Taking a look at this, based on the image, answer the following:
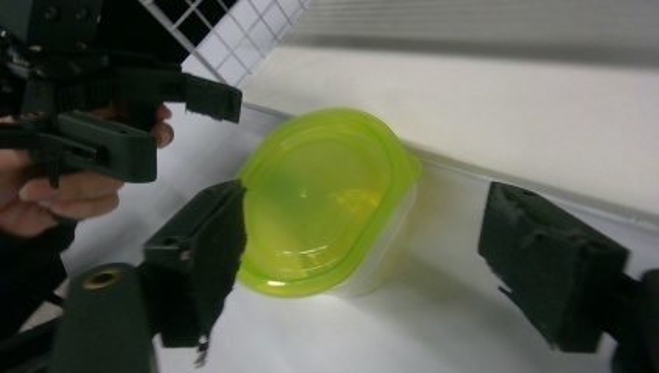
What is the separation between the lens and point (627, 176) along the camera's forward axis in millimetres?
147

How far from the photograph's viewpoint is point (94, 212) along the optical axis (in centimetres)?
22.1

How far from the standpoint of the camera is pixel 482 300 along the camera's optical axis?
6.33 inches

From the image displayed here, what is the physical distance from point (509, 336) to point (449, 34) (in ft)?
0.665

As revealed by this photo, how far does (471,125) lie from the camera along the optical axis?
0.198 m

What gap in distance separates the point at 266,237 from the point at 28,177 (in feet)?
0.529

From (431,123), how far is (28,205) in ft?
0.866

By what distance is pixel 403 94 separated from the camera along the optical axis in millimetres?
238

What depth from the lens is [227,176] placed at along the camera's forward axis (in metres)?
0.310

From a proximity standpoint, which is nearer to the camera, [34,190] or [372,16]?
[34,190]

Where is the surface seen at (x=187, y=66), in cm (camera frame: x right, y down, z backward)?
(-21.2, -18.0, -50.3)

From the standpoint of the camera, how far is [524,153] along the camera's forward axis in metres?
0.175

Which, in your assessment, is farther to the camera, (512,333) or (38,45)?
(38,45)

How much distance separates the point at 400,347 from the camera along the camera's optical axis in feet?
0.548

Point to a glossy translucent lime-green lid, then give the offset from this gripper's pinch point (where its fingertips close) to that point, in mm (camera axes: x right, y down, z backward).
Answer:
[324, 199], offset (-11, 0, -51)

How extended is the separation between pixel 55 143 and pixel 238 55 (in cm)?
32.8

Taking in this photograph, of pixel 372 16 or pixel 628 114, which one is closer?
pixel 628 114

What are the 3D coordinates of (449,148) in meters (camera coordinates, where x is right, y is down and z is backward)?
(0.071, -0.022, -0.197)
